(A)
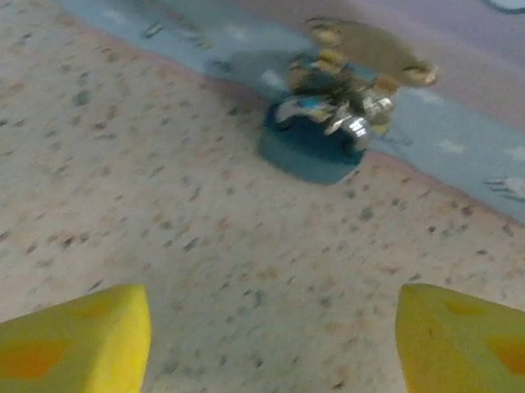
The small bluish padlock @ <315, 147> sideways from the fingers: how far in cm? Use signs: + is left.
-1.0

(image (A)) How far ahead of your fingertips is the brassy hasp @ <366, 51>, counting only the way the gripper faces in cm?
0.9

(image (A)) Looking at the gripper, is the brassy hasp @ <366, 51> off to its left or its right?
right

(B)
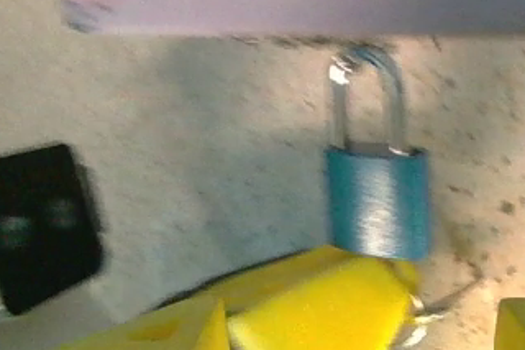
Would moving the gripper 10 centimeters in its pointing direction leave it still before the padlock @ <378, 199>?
No

